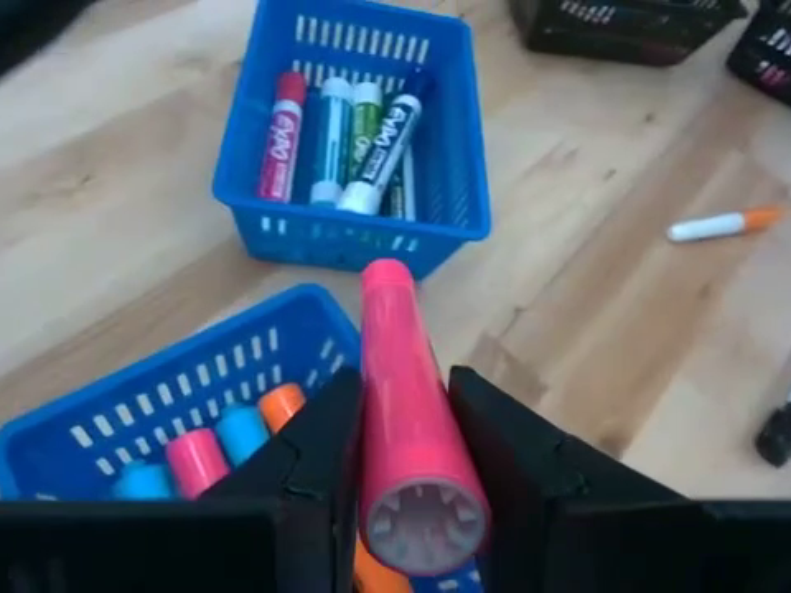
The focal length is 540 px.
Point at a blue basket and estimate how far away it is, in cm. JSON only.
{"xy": [358, 40], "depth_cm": 30.0}
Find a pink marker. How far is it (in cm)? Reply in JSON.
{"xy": [424, 503], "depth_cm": 7.7}
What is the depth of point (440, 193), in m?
0.264
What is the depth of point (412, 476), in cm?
7.2
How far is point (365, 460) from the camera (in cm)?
8.3
